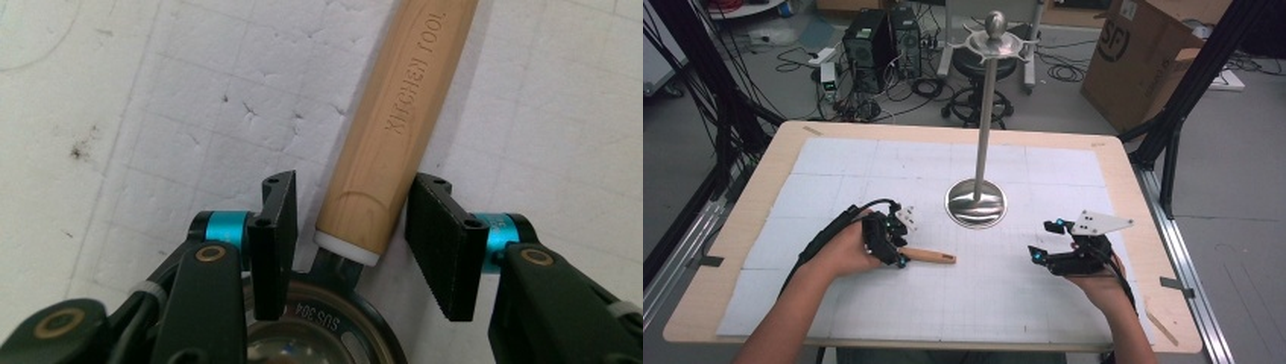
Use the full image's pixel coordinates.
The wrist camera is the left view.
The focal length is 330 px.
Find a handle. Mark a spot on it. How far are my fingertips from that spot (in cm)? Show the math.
Where the fingertips would meet: at (349, 204), depth: about 11.4 cm
Handle: at (402, 99), depth: about 9.3 cm
Forward = object depth - fingertip depth = 9.3 - 11.4 = -2.1 cm
Right of the fingertips: about 1.3 cm
Down from the fingertips: about -3.1 cm
Straight-line distance = sqrt(forward^2 + right^2 + down^2) = sqrt((-2.1)^2 + 1.3^2 + (-3.1)^2) = 4.0 cm
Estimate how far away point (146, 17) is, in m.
0.11
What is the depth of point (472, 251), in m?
0.07
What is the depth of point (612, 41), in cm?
11.2
